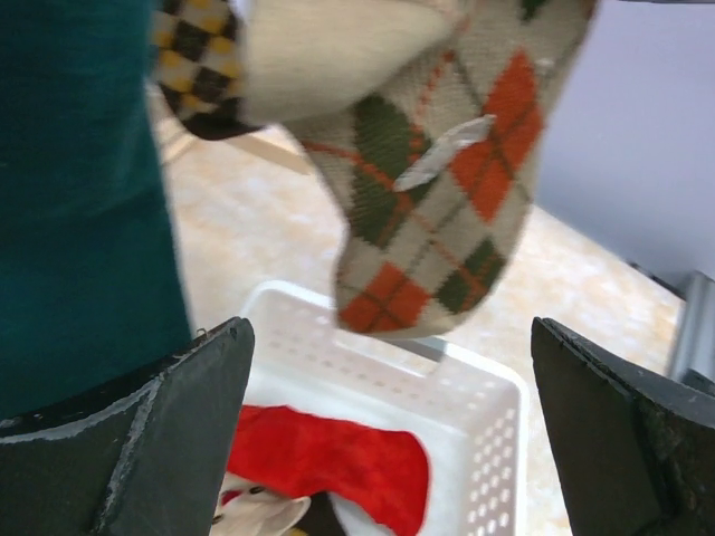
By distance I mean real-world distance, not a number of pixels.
1. distance point (371, 288) and point (368, 92)
Tell me briefly.
Close to 7.3 centimeters.
2. How far does the camera sit from point (199, 401)? Tell me briefly.
11.1 centimeters, roughly.
3. What distance separates point (199, 401) from point (597, 229)? Tell me briefly.
Best guess: 72.4 centimeters.
4. Where along the depth axis is point (368, 92), counting from the camera? Tell me briefly.
9.6 centimeters from the camera.
5. I need to know: is point (536, 340) over 30 centimeters from the camera? Reply YES or NO.
NO
6. how far away is point (590, 296) from the camera in this shot
Answer in a sentence.
The depth is 56.2 centimeters.
7. Say whether point (371, 288) sits closer to the lens than point (577, 189) does. Reply YES or NO.
YES
